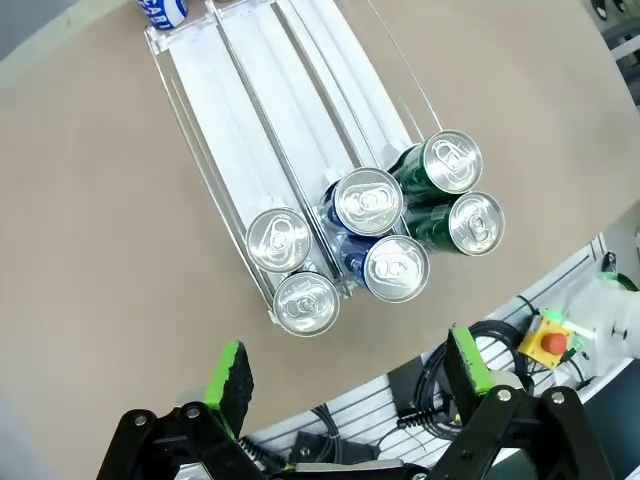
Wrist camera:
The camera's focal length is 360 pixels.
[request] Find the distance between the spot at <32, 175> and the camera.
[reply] It's 14.7 inches away.
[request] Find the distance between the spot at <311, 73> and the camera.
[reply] It's 15.3 inches away.
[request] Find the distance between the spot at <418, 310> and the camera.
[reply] It's 16.4 inches away.
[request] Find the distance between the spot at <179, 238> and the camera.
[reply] It's 15.4 inches away.
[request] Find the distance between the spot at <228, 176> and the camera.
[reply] It's 15.1 inches away.
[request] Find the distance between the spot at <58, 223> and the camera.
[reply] It's 14.9 inches away.
